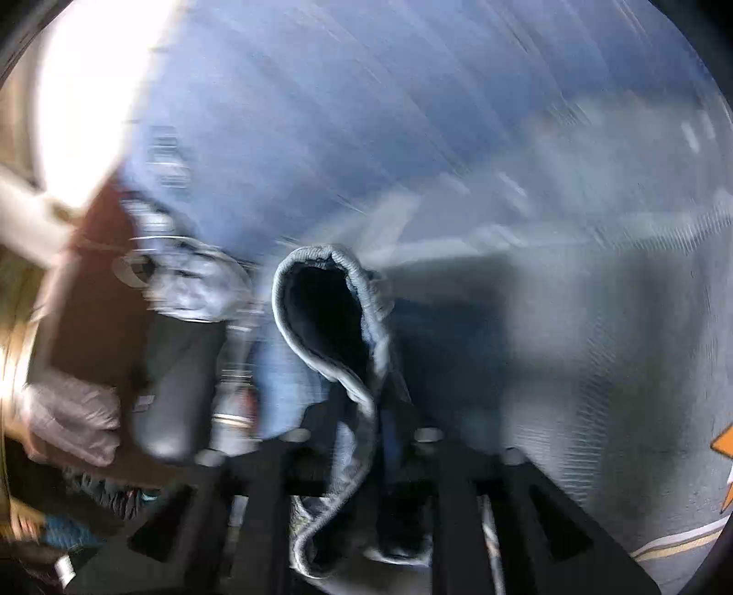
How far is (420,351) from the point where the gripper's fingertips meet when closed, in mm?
90

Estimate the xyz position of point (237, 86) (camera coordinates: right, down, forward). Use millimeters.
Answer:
(-158, -285, 256)

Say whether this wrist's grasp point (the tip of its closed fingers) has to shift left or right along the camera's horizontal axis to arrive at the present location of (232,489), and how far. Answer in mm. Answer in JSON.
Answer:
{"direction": "left", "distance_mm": 39}

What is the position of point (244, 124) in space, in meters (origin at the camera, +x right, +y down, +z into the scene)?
(-0.156, -0.247, 0.300)

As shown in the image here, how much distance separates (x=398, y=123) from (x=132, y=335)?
2.514 feet

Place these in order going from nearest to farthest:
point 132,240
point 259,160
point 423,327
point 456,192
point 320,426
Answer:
point 320,426
point 423,327
point 456,192
point 259,160
point 132,240

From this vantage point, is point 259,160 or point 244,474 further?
point 259,160

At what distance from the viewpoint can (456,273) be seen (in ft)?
0.707

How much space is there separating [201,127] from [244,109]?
9.6cm

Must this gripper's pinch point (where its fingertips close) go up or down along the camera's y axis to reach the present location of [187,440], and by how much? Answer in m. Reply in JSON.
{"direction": "down", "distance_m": 0.210}

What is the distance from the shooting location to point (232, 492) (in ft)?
0.207

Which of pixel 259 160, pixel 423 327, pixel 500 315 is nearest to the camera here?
pixel 500 315

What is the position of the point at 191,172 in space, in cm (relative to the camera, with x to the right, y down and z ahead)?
(-29.6, -23.6, 39.1)

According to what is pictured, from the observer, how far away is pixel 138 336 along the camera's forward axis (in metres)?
0.579

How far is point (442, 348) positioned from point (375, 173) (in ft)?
0.767

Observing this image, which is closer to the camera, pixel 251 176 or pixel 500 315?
pixel 500 315

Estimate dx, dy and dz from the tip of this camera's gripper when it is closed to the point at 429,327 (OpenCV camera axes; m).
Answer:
(0.052, -0.021, 0.082)

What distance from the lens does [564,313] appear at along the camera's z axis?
14.1cm

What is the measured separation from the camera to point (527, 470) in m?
0.061

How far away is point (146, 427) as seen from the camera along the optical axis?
0.435 metres

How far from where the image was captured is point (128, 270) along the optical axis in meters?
0.508

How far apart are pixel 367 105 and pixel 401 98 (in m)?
0.039

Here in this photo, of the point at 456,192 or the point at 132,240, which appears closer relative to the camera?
the point at 456,192

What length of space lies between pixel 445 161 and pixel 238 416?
464 millimetres

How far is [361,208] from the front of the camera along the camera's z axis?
1.229 ft

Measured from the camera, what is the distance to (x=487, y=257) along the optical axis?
199 mm

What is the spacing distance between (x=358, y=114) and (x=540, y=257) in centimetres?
23.8
